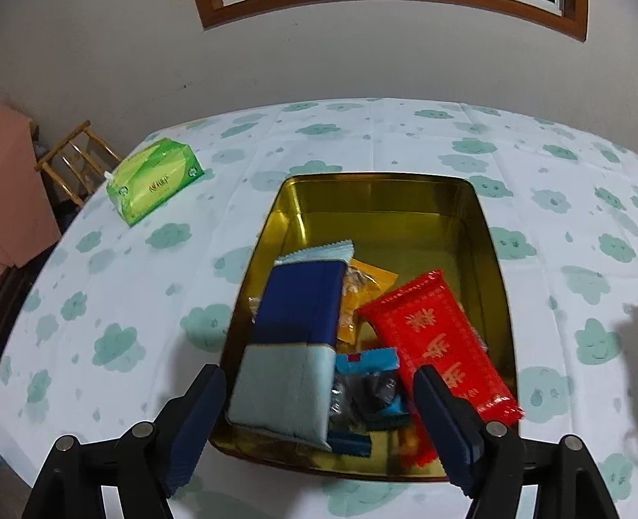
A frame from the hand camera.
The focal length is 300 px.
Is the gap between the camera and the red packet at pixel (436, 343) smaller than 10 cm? no
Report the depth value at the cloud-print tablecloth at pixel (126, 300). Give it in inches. It's 10.9 in away.
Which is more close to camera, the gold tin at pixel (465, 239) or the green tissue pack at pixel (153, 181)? It looks like the gold tin is nearer.
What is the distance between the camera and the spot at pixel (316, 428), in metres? Depth: 0.121 m.
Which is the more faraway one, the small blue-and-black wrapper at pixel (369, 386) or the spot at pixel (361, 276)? The spot at pixel (361, 276) lies farther out.
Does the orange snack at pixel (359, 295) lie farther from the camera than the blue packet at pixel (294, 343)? yes
